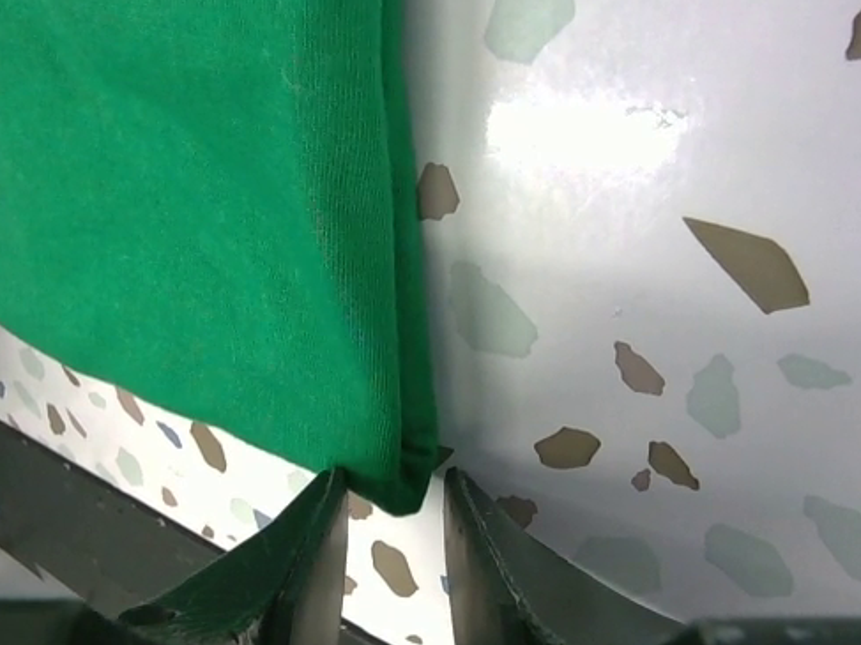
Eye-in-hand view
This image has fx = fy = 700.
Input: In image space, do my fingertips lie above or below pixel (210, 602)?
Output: above
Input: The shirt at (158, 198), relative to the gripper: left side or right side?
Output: left
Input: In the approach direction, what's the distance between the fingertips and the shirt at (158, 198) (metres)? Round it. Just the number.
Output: 0.04
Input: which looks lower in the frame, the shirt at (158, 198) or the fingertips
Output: the fingertips
